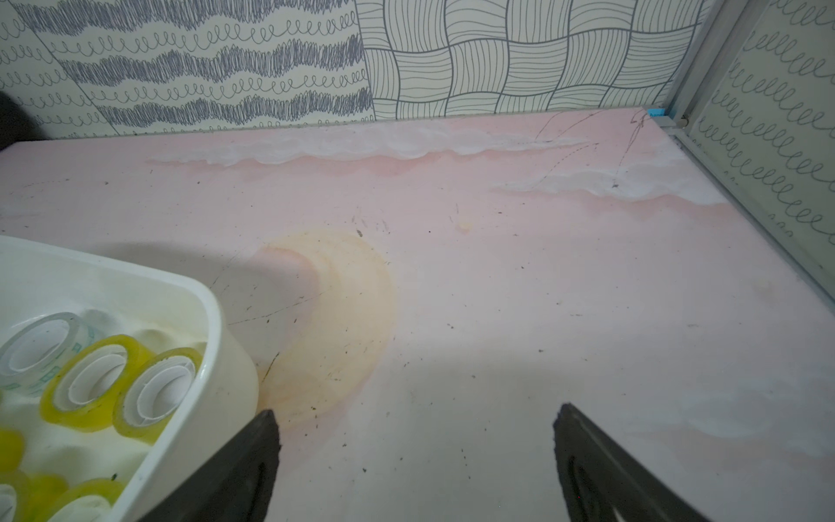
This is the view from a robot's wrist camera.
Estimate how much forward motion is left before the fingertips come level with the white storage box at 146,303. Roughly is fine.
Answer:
0.09 metres
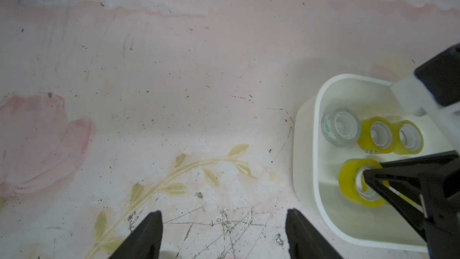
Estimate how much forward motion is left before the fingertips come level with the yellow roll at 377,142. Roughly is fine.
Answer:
0.16 metres
